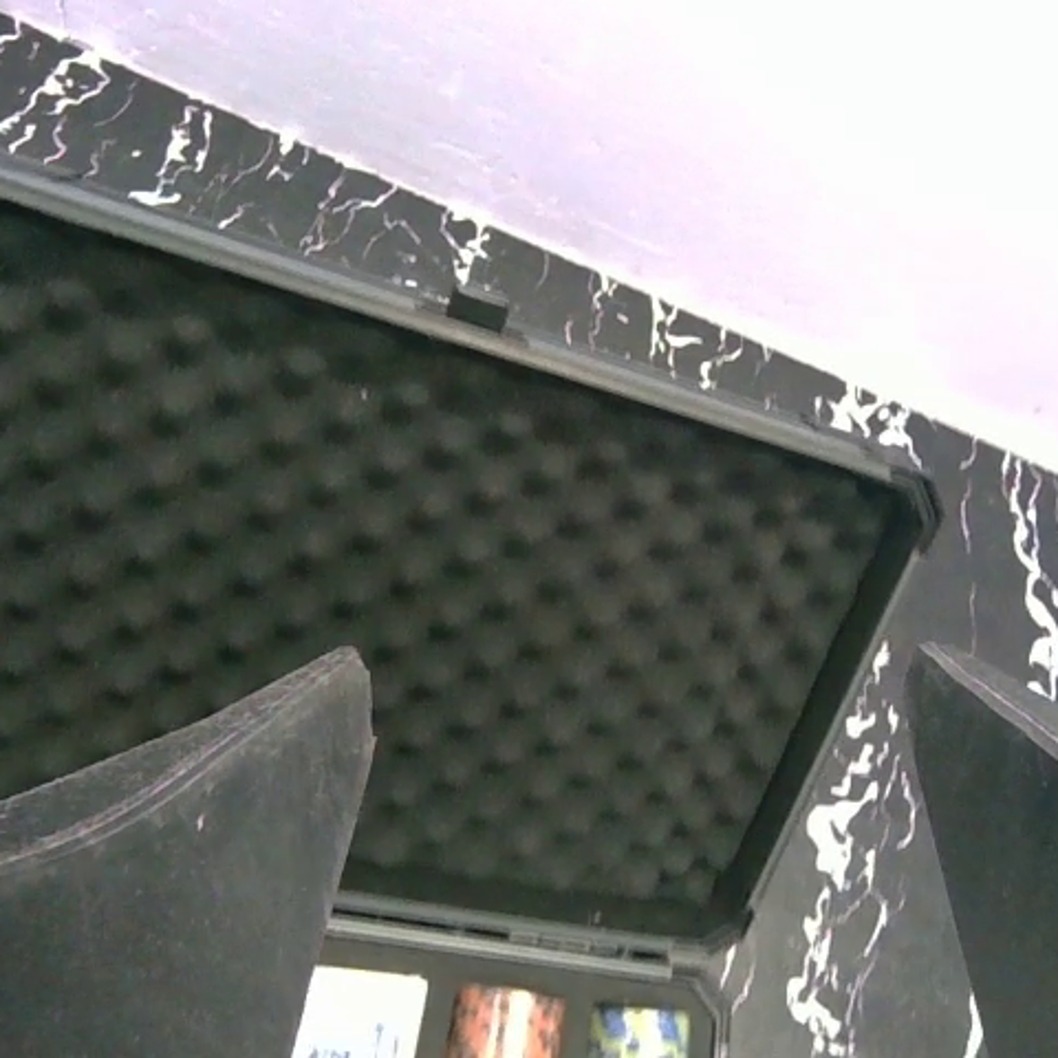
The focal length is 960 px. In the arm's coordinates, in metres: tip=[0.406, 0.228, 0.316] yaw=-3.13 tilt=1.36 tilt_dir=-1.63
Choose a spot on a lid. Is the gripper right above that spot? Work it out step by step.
Lid: pixel (219, 463)
Where the gripper would land: (408, 877)
Gap right in the picture: about -0.083 m
Gap up in the picture: about 0.105 m
Picture right, in the arm's axes = (cos(yaw), sin(yaw)) = (cos(-3.13), sin(-3.13)) = (-1.000, -0.012)
Picture up, in the arm's axes = (-sin(yaw), cos(yaw)) = (0.012, -1.000)
Move = gap right * picture right + gap up * picture up = -0.083 * (-1.000, -0.012) + 0.105 * (0.012, -1.000) = (0.084, -0.104) m
New position = tip + move = (0.406, 0.228) + (0.084, -0.104) = (0.490, 0.124) m
Length of the move = sqrt(0.084^2 + (-0.104)^2) = 0.134 m
Lined up (within 0.02 m)? 0.134 >= 0.02, so no
